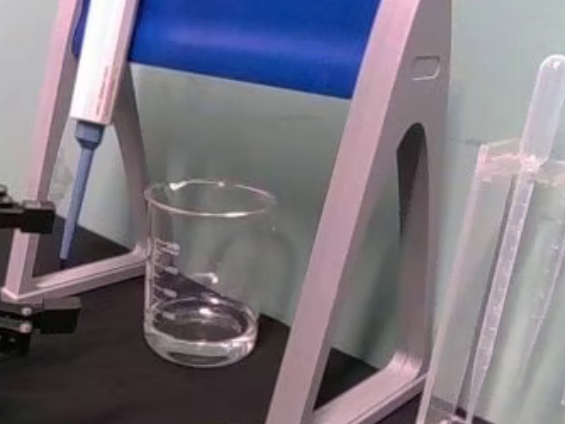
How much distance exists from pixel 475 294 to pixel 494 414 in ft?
0.36

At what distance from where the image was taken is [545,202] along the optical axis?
0.41m

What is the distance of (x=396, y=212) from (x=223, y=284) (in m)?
0.13

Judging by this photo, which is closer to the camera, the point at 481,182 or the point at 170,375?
the point at 481,182

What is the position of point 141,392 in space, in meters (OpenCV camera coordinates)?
(-0.093, 0.120, 0.428)

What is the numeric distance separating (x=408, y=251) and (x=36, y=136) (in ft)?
0.96

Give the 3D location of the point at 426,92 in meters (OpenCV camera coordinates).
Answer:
(0.072, -0.060, 0.364)

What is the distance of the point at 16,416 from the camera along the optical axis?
0.38 m

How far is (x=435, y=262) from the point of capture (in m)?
0.44

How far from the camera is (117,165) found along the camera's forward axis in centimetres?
67.1

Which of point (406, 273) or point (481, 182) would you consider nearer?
point (481, 182)

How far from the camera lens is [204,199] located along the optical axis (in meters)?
0.51

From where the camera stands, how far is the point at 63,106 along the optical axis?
50.7cm

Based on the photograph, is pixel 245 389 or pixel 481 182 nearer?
pixel 481 182

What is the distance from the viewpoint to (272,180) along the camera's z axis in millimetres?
549

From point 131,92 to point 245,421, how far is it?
11.08 inches

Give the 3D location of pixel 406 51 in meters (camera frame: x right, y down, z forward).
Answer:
(0.057, -0.075, 0.339)

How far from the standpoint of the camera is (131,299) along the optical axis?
1.841 ft

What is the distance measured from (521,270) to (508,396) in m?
0.08

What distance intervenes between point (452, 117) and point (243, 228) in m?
0.15

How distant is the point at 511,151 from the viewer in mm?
368
